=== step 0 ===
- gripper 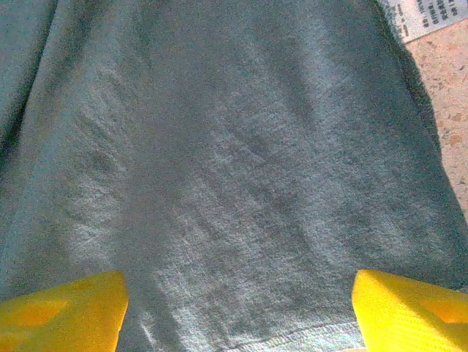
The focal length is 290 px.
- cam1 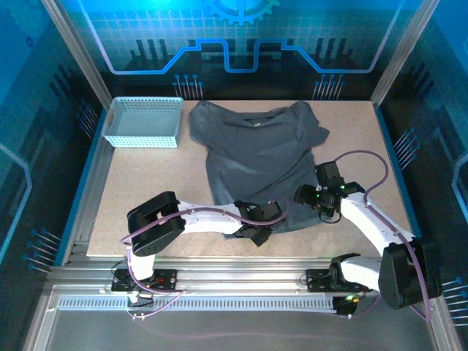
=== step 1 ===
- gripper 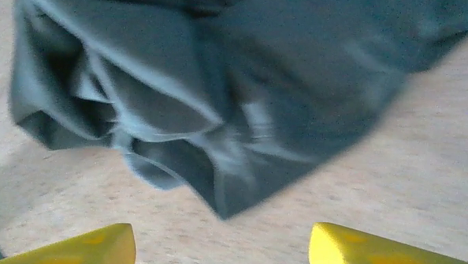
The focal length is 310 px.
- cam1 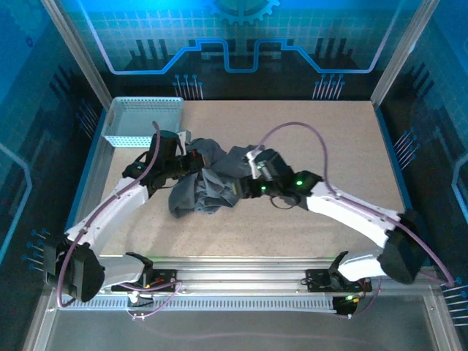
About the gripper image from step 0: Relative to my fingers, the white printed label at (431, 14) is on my right.
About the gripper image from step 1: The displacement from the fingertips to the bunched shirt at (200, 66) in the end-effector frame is 1 cm to the left, 2 cm up and 13 cm forward.
